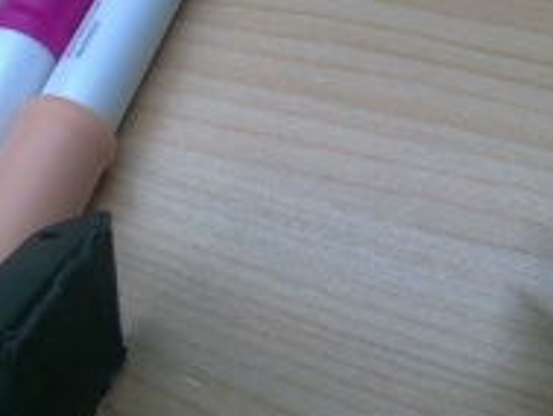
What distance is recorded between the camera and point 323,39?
13.7 cm

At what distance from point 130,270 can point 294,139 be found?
4.0 cm

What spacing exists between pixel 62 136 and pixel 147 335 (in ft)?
0.121

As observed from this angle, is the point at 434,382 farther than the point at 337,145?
No

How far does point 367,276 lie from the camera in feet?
0.363

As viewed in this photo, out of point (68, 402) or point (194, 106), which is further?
point (194, 106)

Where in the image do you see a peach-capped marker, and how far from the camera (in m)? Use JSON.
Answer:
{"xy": [54, 130], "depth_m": 0.110}

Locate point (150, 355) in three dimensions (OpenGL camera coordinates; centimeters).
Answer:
(-2.0, -2.4, -10.4)

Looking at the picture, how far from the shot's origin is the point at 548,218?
11.6 cm

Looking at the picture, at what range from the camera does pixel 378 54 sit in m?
0.135

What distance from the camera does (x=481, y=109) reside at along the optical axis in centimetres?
12.8

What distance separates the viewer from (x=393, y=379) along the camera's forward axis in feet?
0.334

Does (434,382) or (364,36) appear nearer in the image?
(434,382)

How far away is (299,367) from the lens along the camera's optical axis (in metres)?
0.103

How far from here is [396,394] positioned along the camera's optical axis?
3.96 inches

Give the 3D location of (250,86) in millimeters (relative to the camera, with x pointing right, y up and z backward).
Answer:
(-5, 25, -131)

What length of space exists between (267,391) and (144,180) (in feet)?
0.150

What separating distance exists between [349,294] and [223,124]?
0.043 metres
